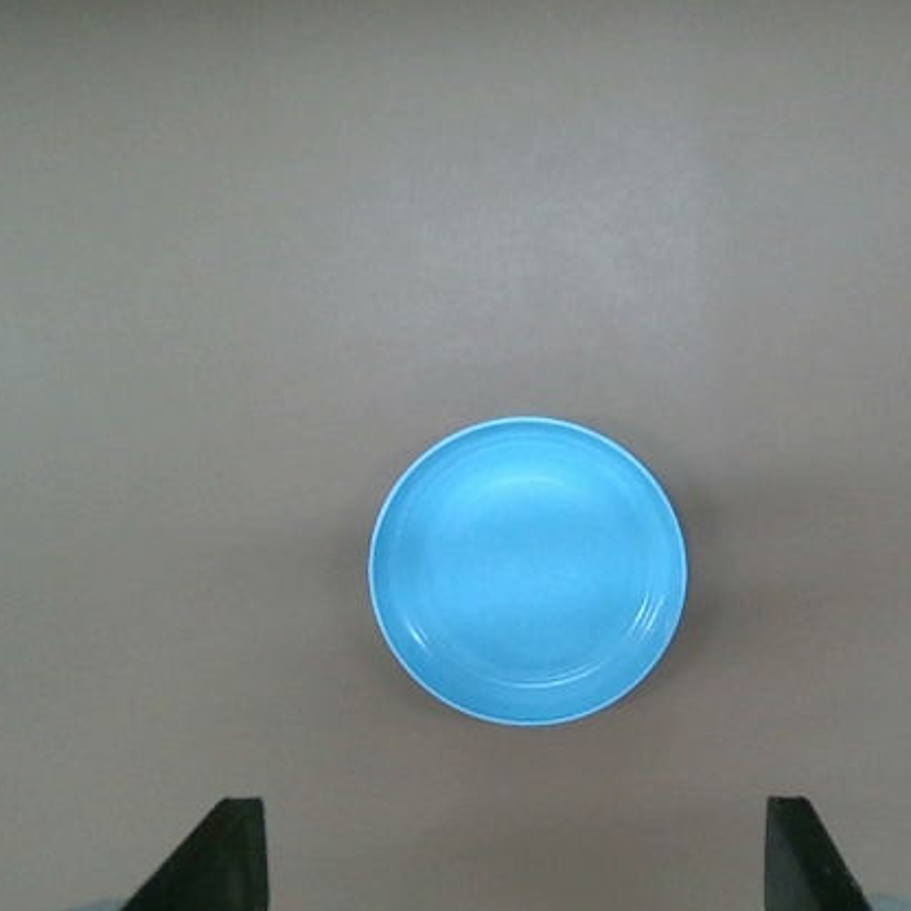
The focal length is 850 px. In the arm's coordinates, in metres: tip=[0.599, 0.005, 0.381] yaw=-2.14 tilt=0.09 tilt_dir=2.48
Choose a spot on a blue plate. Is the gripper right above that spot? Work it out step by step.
Blue plate: at (528, 552)
Spot straight below the gripper: (561, 486)
Gap right in the picture ≈ -0.022 m
Gap up in the picture ≈ -0.044 m
Picture right, in the arm's axes = (cos(yaw), sin(yaw)) = (cos(-2.14), sin(-2.14)) = (-0.539, -0.842)
Picture up, in the arm's axes = (-sin(yaw), cos(yaw)) = (0.842, -0.539)
Move = gap right × picture right + gap up × picture up = -0.022 × (-0.539, -0.842) + (-0.044) × (0.842, -0.539) = (-0.025, 0.042) m
Goal = tip + move = (0.599, 0.005) + (-0.025, 0.042) = (0.574, 0.047) m
Length of the move = √((-0.025)² + 0.042²) = 0.049 m
Lined up (within 0.02 m)? 0.049 ≥ 0.02, so no
